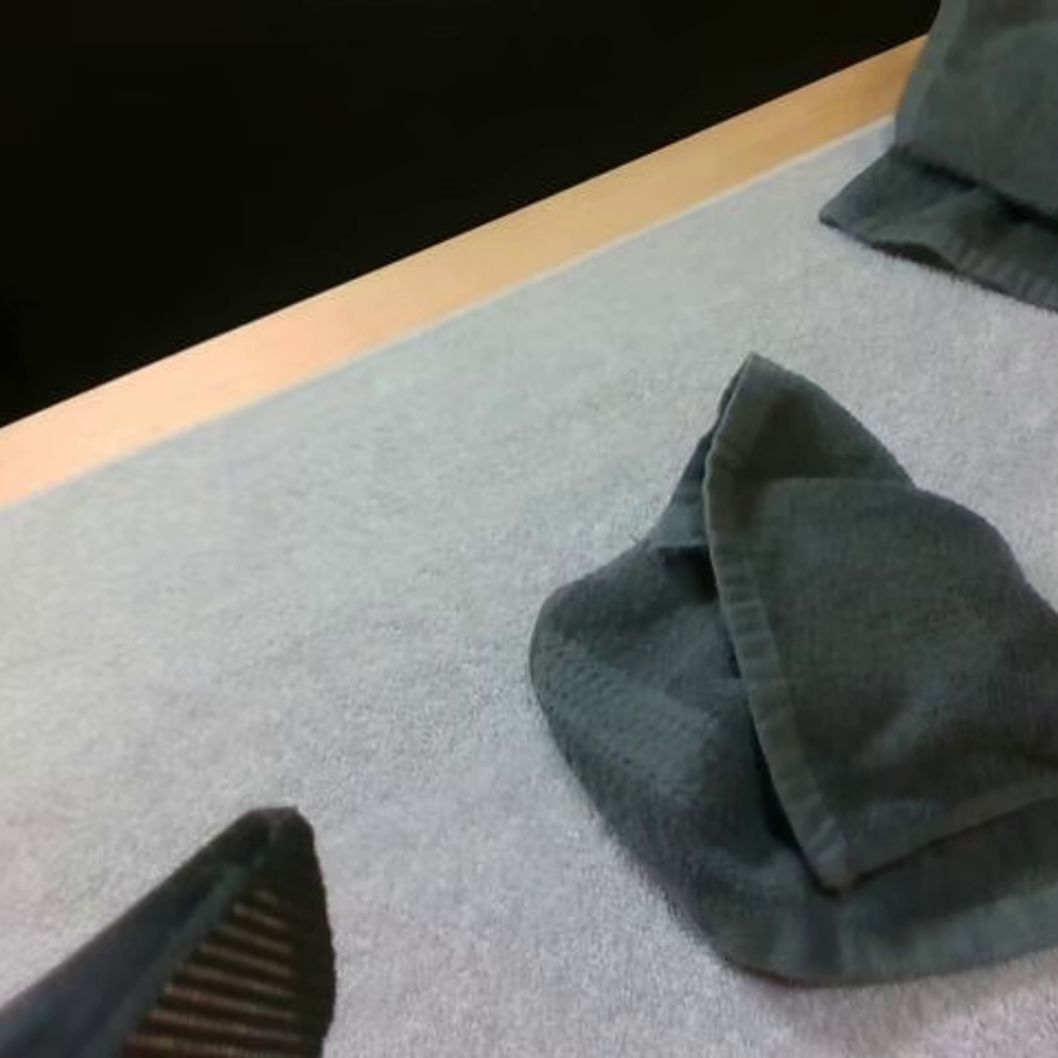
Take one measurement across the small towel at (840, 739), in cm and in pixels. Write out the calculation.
True span ≈ 15.4 cm
Edges: (712, 940), (981, 521)
Span in pixels = √((981 - 712)² + (940 - 521)²) = 498 px
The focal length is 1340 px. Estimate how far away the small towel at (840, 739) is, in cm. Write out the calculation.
Depth = focal length · true span / span in pixels = 1340 · 15.4 / 498 = 41.4 cm
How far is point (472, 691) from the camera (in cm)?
49.1
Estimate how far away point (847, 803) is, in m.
0.400
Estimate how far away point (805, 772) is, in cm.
39.9
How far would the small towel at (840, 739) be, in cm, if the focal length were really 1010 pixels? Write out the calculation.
Depth = focal length · true span / span in pixels = 1010 · 15.4 / 498 = 31.2 cm
